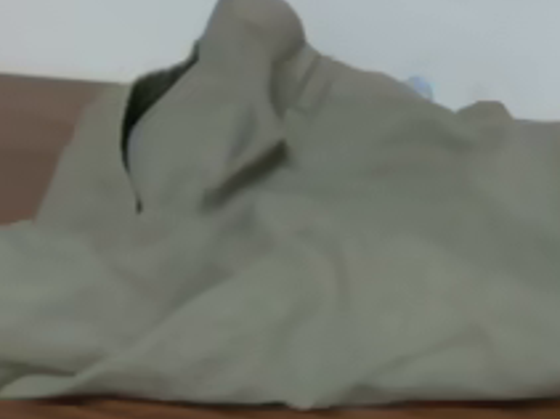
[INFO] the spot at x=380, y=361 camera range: 0.34 meters
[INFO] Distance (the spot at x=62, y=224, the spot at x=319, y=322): 0.12 meters
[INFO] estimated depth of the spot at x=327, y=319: 0.35 meters
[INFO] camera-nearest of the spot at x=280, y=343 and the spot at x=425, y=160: The spot at x=280, y=343
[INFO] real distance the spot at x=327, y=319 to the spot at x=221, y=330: 0.04 meters
